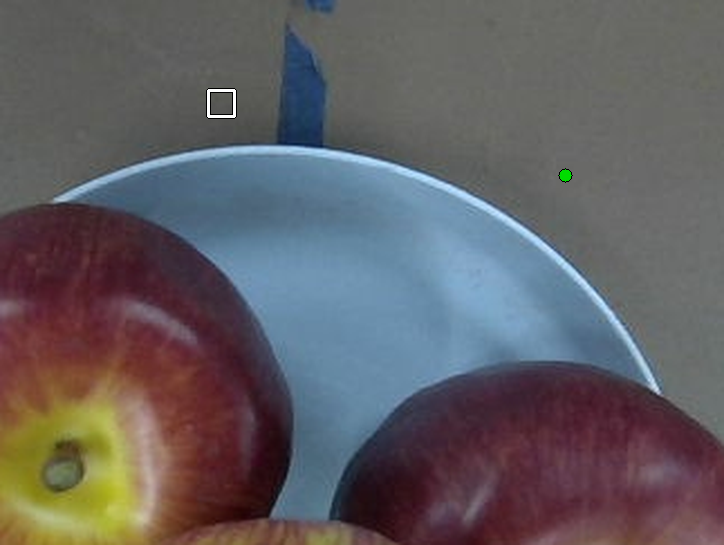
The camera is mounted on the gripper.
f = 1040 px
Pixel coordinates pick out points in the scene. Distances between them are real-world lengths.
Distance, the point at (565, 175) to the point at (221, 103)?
Roughly 7.8 cm.
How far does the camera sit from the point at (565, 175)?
Roughly 24.0 cm.
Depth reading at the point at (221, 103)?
Roughly 22.9 cm.
